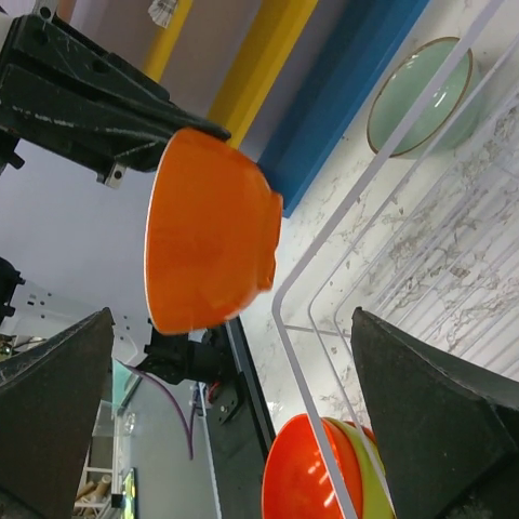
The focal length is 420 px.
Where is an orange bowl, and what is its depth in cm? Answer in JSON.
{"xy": [215, 211], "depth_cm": 19.8}
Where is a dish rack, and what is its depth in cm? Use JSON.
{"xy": [458, 243], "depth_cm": 38.6}
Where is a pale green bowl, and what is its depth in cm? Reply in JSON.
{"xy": [406, 83], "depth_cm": 45.0}
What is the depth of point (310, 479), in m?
0.348
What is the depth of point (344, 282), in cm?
50.9
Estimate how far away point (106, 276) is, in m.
0.944
